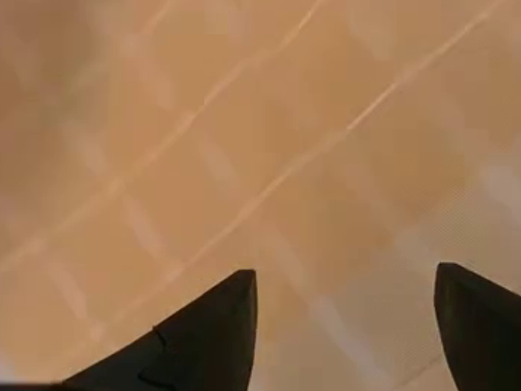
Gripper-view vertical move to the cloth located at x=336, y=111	up
